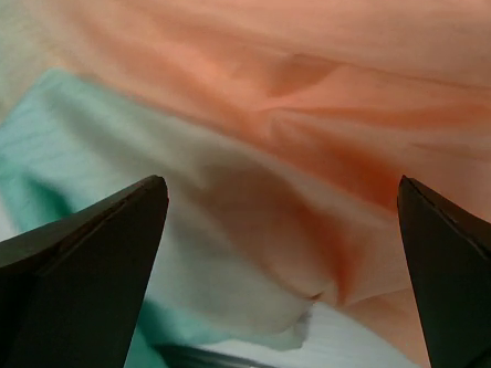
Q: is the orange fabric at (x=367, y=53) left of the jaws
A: No
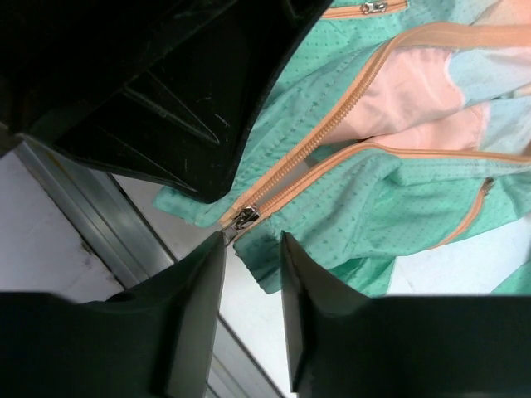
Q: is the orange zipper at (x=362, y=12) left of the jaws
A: No
